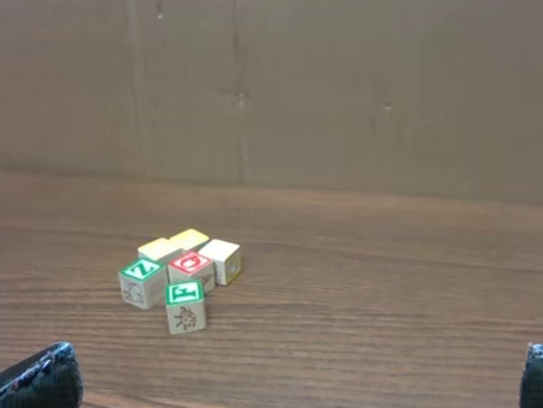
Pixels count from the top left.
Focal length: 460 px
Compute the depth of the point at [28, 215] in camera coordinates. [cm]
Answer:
approximately 58.6 centimetres
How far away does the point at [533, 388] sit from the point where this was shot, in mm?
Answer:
approximately 87 millimetres
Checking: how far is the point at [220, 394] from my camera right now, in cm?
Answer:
approximately 32.1 centimetres
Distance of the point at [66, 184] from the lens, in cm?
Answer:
approximately 67.5 centimetres
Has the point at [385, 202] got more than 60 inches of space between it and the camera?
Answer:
no
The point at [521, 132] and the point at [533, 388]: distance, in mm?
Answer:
approximately 541 millimetres
